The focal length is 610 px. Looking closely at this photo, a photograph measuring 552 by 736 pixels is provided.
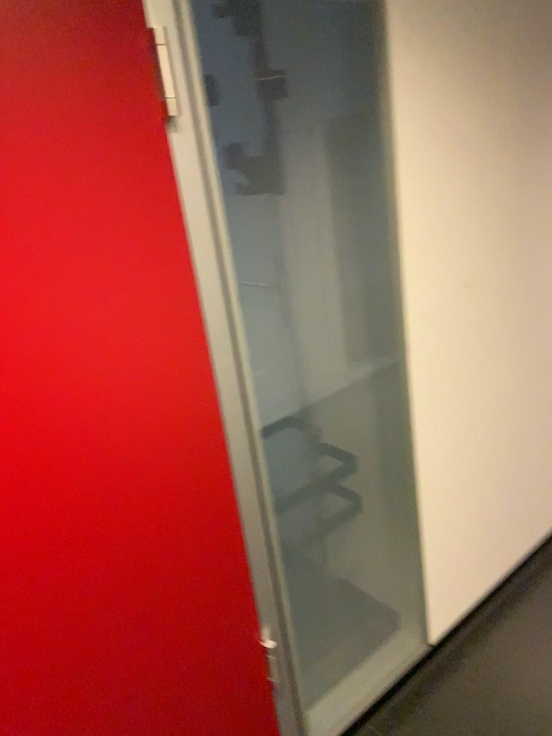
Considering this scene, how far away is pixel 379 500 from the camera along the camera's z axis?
158cm

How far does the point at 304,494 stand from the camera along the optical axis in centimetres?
131

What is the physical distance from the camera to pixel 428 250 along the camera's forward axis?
1.44m

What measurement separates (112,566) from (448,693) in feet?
3.65

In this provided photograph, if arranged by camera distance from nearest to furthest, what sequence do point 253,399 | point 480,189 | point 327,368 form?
point 480,189
point 327,368
point 253,399

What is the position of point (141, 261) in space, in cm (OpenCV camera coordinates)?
(-21, -15, 94)

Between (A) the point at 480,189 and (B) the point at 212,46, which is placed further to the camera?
(B) the point at 212,46

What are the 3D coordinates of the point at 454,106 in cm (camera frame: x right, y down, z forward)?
(42, -59, 141)

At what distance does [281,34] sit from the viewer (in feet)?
4.71

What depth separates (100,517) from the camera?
0.98 m

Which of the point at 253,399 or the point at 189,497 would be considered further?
the point at 253,399

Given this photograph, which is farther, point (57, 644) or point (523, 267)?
point (523, 267)

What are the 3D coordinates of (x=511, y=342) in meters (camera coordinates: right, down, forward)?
(0.69, -0.05, 1.78)

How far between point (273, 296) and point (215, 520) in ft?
2.99

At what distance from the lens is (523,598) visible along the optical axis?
6.34ft

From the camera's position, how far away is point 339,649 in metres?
1.49

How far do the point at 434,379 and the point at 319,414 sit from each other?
306 mm

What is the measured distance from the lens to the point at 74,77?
0.83 metres

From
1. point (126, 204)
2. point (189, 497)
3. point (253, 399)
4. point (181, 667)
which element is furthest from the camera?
point (253, 399)

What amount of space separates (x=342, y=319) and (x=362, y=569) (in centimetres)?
64

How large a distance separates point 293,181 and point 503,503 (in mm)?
1196

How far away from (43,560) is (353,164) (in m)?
0.98

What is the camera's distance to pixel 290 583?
1349 mm
